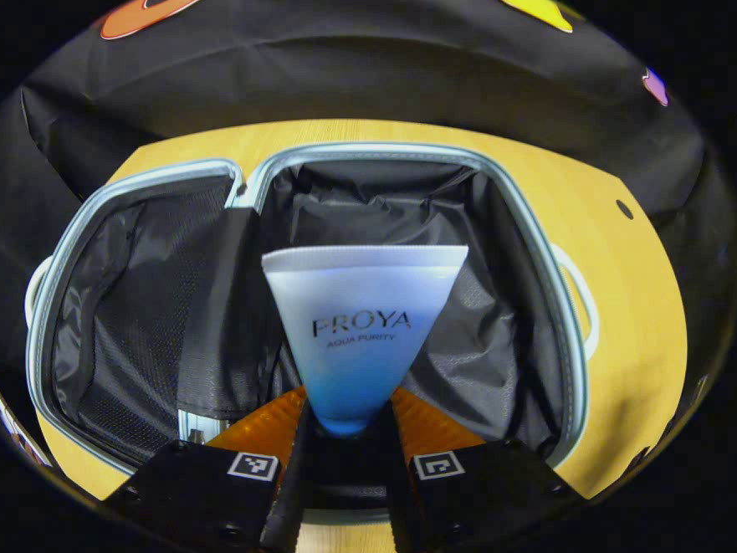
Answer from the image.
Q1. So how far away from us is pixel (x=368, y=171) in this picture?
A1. 23.1cm

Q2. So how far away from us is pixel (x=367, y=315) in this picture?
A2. 6.8cm

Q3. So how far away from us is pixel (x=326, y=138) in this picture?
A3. 33.0cm

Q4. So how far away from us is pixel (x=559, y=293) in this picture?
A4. 15.4cm

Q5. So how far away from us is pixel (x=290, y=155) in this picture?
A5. 20.6cm

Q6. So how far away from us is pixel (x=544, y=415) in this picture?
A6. 14.1cm

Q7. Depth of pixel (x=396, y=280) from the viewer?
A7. 6.4cm

